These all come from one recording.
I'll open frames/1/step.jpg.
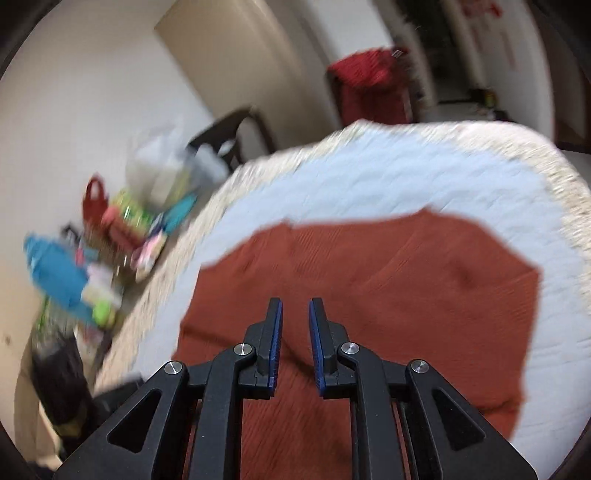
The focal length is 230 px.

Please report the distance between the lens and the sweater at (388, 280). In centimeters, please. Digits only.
18.7
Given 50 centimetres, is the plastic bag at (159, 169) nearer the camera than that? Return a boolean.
false
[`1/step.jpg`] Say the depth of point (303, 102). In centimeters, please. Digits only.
88.6
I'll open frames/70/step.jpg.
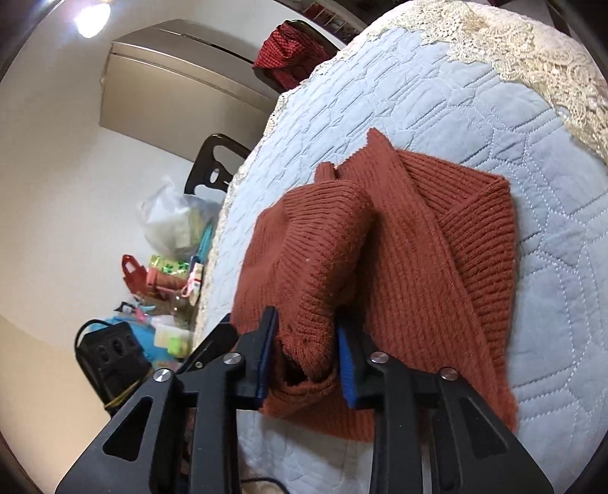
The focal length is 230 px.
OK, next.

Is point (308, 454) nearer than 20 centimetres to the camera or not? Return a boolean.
true
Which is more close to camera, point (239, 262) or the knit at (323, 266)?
knit at (323, 266)
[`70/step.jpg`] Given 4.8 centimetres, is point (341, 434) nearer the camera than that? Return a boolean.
false
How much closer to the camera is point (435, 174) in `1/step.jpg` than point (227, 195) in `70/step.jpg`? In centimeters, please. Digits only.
51.0
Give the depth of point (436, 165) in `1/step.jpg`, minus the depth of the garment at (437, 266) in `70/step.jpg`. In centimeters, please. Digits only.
17.2
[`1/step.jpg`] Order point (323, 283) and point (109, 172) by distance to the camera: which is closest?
point (323, 283)
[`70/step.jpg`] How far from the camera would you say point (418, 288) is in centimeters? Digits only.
9.6
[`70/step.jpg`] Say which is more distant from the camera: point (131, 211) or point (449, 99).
point (131, 211)
